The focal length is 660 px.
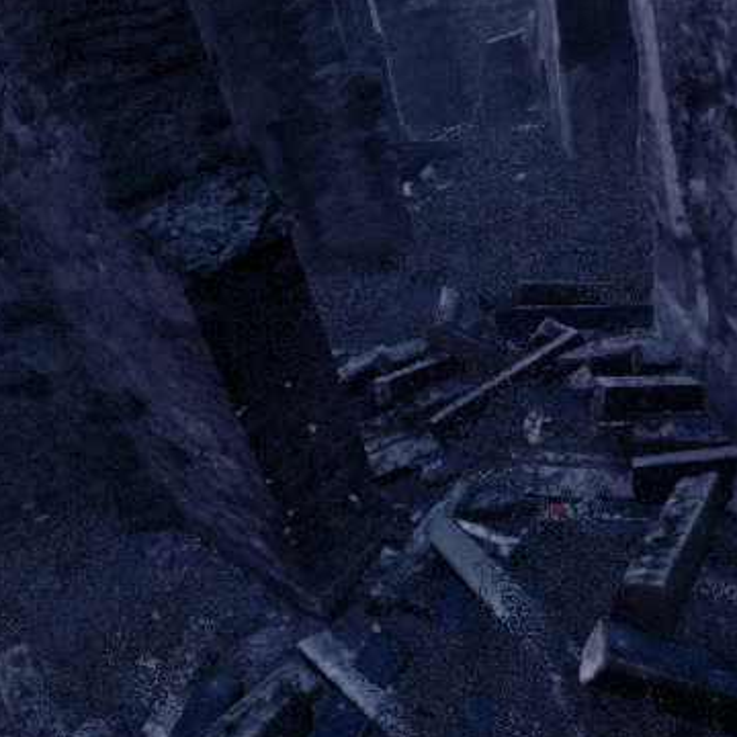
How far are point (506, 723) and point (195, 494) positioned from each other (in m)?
2.19

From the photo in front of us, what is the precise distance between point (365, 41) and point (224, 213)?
30.5 feet

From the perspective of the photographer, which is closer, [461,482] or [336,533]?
[336,533]

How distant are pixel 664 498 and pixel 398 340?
2734 mm

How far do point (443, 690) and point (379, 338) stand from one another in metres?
3.95

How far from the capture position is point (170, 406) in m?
3.42

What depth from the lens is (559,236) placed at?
7162 mm

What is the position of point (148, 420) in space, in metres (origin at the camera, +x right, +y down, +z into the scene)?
(-1.32, 0.31, 3.79)

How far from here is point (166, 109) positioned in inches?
105

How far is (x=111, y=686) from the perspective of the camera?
3.27 metres

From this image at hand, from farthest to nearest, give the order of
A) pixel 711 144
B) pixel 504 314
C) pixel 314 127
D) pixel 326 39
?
pixel 314 127 > pixel 326 39 > pixel 504 314 > pixel 711 144

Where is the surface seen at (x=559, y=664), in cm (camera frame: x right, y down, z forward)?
(73, 115, 262)

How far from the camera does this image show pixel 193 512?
418cm

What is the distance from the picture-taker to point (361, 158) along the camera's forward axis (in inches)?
296

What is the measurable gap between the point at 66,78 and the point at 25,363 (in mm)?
2286

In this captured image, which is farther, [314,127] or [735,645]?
[314,127]

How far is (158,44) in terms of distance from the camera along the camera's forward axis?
2.60 meters

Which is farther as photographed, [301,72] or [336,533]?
[301,72]

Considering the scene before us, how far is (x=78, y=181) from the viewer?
9.18ft

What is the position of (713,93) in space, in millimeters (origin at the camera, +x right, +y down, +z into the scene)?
(1546, -1250, 3122)

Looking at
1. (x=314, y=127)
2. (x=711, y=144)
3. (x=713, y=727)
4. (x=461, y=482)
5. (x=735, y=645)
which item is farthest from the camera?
(x=314, y=127)

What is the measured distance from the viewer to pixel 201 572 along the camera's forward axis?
3.92m

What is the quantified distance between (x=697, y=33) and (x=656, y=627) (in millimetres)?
2521
